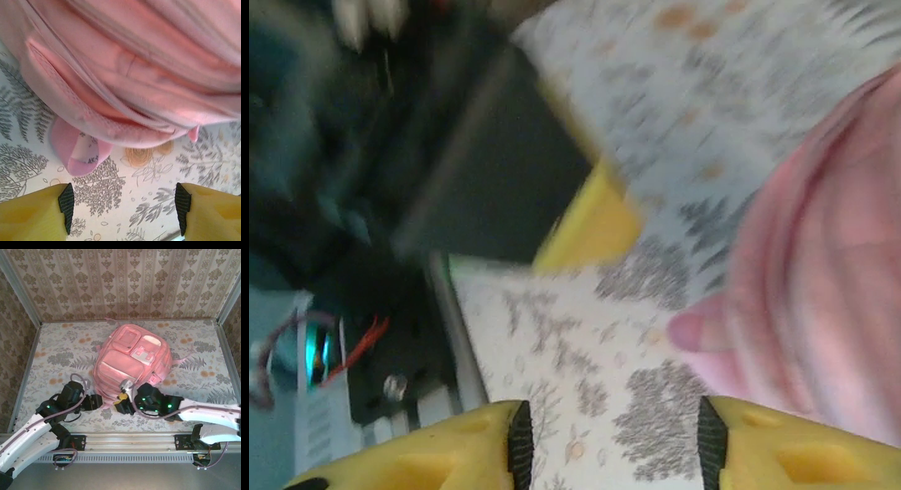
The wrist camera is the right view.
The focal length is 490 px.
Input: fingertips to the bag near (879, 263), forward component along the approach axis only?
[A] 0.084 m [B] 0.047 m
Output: A
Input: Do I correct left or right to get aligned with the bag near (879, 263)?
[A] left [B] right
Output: B
